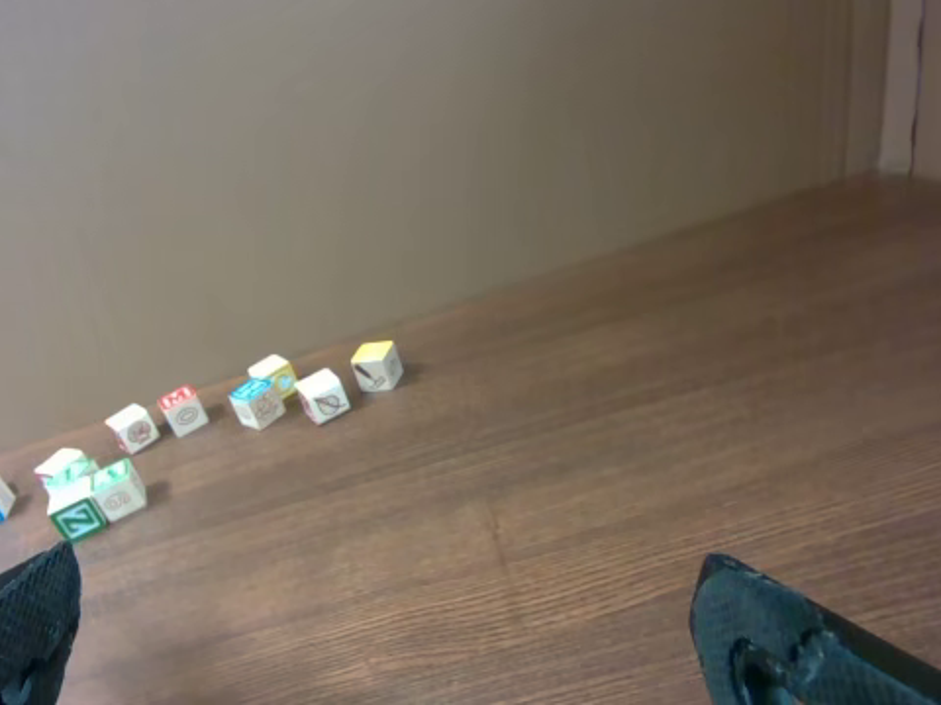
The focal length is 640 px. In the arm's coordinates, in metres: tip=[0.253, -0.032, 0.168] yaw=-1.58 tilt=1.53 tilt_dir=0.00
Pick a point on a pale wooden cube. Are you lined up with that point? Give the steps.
Pale wooden cube: at (324, 400)
Spot straight below the gripper: below the image
Offset right in the image ~ -0.102 m
Offset up in the image ~ 0.363 m
Image right, in the arm's axes = (cos(yaw), sin(yaw)) = (cos(-1.58), sin(-1.58)) = (-0.009, -1.000)
Image up, in the arm's axes = (-sin(yaw), cos(yaw)) = (1.000, -0.009)
Move = offset right * image right + offset up * image up = -0.102 * (-0.009, -1.000) + 0.363 * (1.000, -0.009) = (0.364, 0.099) m
Target = tip + move = (0.253, -0.032) + (0.364, 0.099) = (0.617, 0.067) m
Length of the move = sqrt(0.364**2 + 0.099**2) = 0.377 m
Lined up (within 0.02 m)? 0.377 >= 0.02, so no
